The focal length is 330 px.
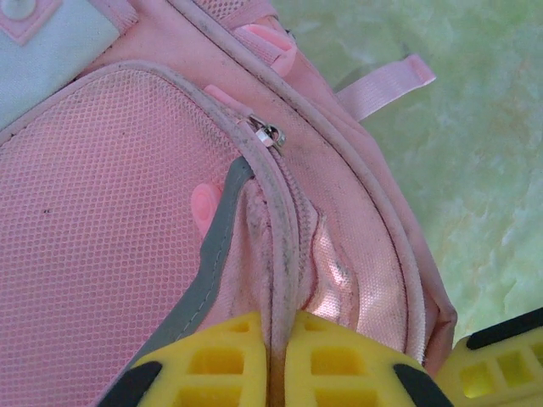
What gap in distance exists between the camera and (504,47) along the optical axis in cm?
28.2

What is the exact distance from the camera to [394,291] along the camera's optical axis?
11.3 cm

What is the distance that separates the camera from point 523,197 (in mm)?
258

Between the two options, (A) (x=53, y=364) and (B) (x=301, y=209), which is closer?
(B) (x=301, y=209)

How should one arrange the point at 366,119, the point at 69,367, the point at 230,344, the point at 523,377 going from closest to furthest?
the point at 230,344
the point at 523,377
the point at 69,367
the point at 366,119

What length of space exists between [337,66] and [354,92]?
0.025 m

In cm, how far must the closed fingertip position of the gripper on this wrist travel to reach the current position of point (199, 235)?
4.9

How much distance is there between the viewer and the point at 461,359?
0.370 feet

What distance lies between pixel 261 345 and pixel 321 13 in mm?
257

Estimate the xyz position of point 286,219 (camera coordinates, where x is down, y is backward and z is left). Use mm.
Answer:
(4, -81, -4)

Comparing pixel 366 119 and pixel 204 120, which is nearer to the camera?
pixel 204 120

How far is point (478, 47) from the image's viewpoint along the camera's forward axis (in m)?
0.277

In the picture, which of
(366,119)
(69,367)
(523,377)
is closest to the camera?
(523,377)

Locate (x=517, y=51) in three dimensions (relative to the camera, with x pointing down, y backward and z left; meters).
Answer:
(-0.131, -0.284, -0.211)

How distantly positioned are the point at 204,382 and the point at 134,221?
0.293ft

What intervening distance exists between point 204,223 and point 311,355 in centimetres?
7.2

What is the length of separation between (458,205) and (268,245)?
0.217m

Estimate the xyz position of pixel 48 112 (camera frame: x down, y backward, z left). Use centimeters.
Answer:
(-4.0, -14.4, 9.7)

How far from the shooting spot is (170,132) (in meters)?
0.136

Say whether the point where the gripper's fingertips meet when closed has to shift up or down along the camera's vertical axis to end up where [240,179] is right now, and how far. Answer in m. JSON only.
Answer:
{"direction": "up", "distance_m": 0.037}

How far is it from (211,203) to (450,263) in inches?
7.55

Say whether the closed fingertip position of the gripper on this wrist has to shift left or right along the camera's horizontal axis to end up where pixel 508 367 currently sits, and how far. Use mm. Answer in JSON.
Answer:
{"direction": "right", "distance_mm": 74}

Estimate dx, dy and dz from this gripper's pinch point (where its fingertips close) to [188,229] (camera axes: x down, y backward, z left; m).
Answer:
(-0.019, -0.037, 0.034)

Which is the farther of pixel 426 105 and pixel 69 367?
pixel 426 105

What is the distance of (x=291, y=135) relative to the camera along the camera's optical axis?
0.122m

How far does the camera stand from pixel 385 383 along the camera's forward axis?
5.8 centimetres

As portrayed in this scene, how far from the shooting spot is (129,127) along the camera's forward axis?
5.50 inches
